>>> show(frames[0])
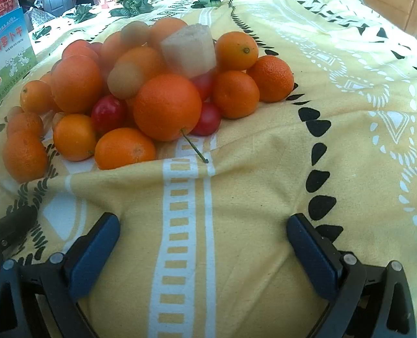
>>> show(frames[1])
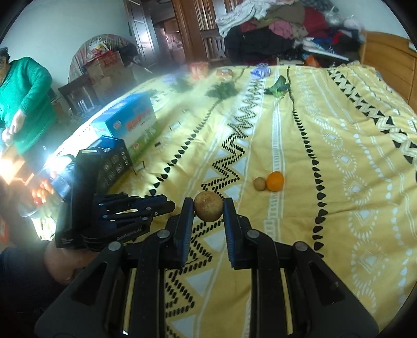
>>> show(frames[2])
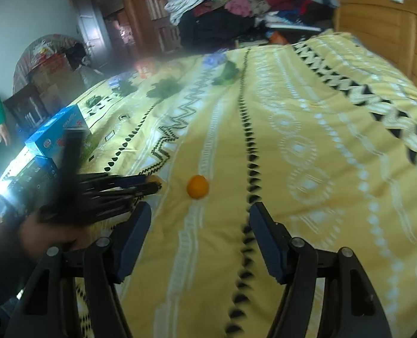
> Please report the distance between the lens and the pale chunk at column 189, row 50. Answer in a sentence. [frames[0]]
The camera sees the pale chunk at column 189, row 50 at a depth of 10 centimetres.
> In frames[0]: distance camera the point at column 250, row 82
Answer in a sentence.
The range from the camera to the point at column 250, row 82 is 13 centimetres.
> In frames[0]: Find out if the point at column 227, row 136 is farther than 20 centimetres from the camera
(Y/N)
N
